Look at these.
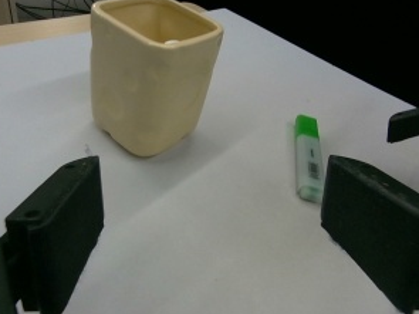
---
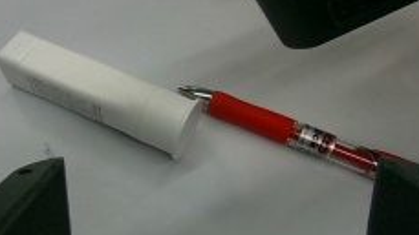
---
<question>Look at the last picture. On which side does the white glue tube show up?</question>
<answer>left</answer>
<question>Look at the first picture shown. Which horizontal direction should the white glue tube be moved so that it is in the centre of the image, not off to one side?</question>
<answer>left</answer>
